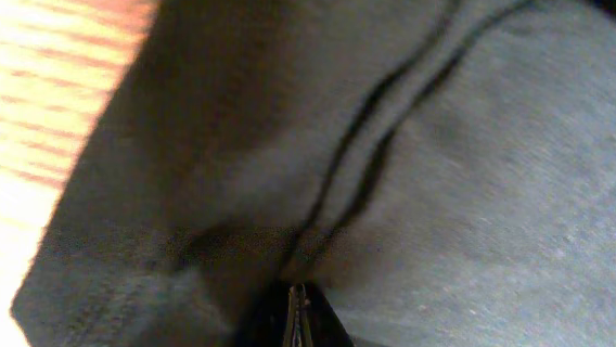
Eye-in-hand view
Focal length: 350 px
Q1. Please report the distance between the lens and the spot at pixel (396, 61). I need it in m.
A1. 0.072 metres

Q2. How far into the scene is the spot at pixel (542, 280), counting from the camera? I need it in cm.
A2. 9.8 centimetres

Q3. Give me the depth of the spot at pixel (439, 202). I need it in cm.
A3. 8.5 centimetres

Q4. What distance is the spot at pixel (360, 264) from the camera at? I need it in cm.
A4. 9.1 centimetres

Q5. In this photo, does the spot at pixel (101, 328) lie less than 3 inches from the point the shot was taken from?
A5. no

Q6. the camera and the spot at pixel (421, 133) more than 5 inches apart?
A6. no

